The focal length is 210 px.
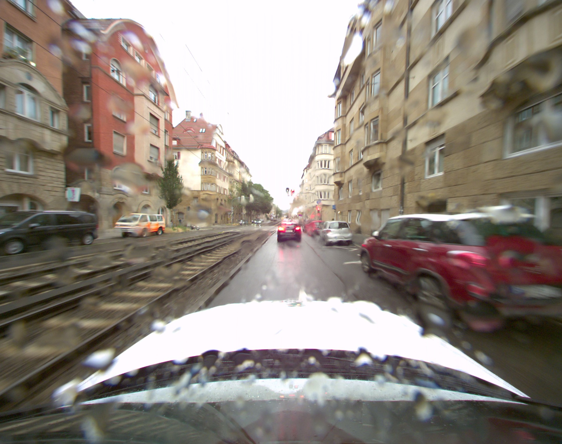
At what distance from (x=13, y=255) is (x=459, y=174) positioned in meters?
18.3

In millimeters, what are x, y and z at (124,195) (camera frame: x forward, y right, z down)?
(21024, -16008, -2530)

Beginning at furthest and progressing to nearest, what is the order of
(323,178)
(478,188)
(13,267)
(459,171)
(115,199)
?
(323,178), (115,199), (459,171), (478,188), (13,267)

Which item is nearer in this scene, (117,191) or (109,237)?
(109,237)

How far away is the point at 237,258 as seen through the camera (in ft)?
26.3

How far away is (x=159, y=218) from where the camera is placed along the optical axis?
19.5m

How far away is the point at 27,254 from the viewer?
883cm

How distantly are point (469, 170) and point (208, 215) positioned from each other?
45.4 m

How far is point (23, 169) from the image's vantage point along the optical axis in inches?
534

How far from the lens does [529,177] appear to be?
19.4 ft

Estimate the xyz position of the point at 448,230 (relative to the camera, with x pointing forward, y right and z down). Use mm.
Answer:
(3152, 2445, 138)

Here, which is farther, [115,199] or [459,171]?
[115,199]

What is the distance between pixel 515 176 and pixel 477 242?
5691mm

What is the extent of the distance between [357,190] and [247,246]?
13.0 metres

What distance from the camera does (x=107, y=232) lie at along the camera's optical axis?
18.4m

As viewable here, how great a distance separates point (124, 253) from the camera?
8.90 metres

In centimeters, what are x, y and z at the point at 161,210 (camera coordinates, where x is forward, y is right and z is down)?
(2963, -1739, -138)

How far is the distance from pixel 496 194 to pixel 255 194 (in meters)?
63.8

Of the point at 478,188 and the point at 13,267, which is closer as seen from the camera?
the point at 13,267

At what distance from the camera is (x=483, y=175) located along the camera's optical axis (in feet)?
23.9

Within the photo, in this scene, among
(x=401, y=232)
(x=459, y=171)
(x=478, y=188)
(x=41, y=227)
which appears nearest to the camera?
(x=401, y=232)

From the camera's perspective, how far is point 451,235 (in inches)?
121

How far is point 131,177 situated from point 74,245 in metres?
12.9
